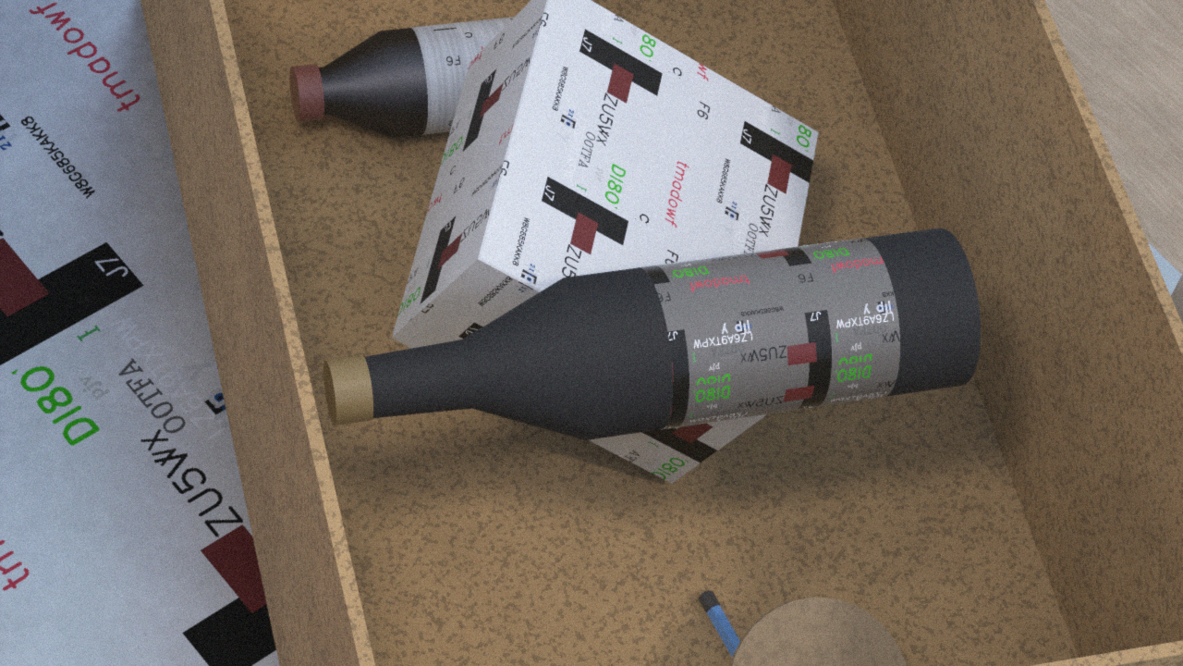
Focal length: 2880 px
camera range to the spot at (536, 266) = 4.5 ft.
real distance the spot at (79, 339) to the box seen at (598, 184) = 0.9 ft.
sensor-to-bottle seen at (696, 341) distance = 4.3 ft.
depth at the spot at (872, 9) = 5.3 ft.
